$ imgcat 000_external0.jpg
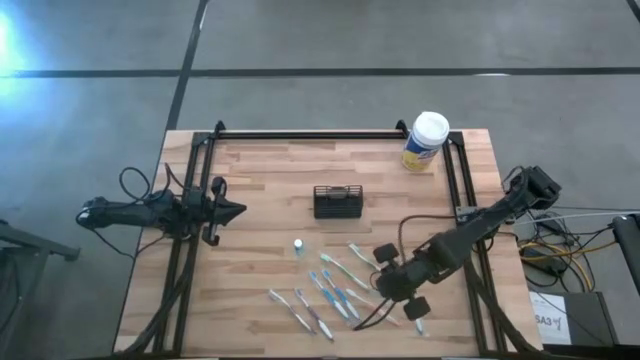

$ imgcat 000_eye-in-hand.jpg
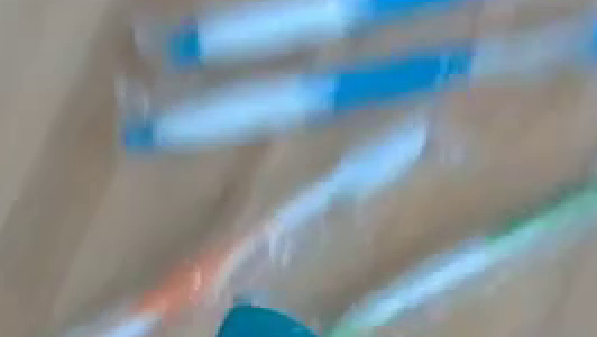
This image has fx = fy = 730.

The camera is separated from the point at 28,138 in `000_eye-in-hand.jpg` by 243 mm.
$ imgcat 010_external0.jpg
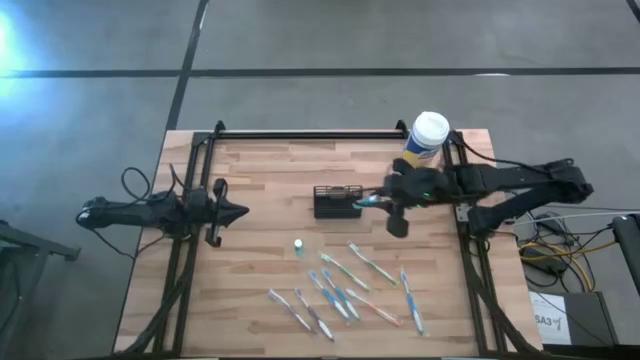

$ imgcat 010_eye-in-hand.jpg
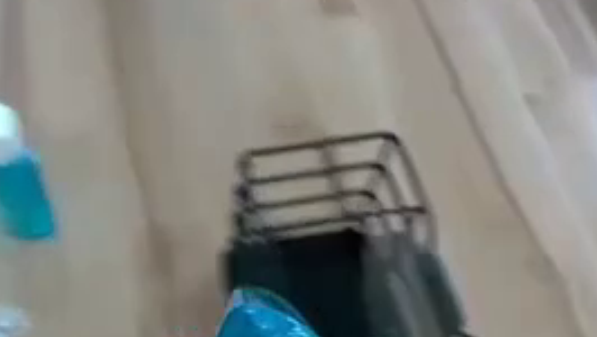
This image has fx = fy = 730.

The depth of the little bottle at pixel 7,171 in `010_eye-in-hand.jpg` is 338 mm.
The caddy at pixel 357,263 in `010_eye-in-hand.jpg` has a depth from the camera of 384 mm.
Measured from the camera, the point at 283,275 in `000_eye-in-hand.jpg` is 238 mm away.
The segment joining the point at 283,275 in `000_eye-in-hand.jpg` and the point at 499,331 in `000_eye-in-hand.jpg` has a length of 73 mm.
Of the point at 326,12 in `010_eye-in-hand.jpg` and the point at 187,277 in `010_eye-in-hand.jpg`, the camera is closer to the point at 187,277 in `010_eye-in-hand.jpg`.
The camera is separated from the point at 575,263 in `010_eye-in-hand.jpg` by 427 mm.
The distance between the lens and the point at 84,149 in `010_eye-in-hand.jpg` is 428 mm.
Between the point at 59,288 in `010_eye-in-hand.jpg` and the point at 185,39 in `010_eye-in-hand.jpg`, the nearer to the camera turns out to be the point at 59,288 in `010_eye-in-hand.jpg`.
